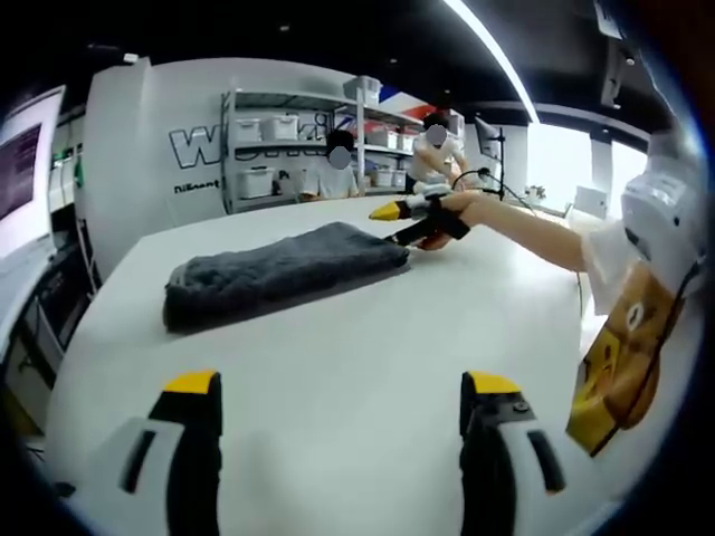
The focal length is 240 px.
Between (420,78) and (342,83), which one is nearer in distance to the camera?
(342,83)

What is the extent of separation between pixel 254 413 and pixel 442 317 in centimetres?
21.9

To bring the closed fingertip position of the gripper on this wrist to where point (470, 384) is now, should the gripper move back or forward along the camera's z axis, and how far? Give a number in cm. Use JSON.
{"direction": "back", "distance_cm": 3.7}

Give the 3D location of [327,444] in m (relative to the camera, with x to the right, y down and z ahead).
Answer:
(-0.018, 0.115, 0.122)

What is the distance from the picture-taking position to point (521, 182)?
438.0 cm

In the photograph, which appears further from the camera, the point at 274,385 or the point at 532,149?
the point at 532,149

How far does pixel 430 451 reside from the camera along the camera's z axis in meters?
0.113

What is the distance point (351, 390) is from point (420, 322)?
11.8 cm

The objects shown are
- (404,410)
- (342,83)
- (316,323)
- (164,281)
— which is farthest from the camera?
(342,83)

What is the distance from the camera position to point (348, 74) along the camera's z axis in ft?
9.262

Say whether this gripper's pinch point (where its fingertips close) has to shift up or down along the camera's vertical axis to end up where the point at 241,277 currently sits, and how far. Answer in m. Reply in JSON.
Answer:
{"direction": "up", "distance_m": 0.040}

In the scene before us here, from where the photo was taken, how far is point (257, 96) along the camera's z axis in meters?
1.801

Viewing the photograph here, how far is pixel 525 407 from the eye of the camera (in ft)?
0.199

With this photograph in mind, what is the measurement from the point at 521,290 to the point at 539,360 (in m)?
0.165

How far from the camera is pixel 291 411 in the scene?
0.146 metres

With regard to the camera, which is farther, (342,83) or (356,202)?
(342,83)

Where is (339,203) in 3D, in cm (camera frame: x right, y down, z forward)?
(-7.8, -32.3, 113.5)

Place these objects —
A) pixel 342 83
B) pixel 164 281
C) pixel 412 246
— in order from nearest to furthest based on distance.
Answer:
pixel 164 281 → pixel 412 246 → pixel 342 83

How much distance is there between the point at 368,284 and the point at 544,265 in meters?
0.417

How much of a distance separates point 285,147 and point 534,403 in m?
2.944

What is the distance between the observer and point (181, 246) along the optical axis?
0.553 meters

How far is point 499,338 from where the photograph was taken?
8.35 inches

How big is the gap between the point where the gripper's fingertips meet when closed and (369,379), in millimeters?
70

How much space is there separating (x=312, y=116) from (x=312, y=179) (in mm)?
1029

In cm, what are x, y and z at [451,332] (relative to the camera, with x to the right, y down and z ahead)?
(10.4, 6.8, 23.1)

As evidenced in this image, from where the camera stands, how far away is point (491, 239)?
1.879 ft

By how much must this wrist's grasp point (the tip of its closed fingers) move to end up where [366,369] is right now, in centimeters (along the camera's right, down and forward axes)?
(1.3, 3.5, 6.5)
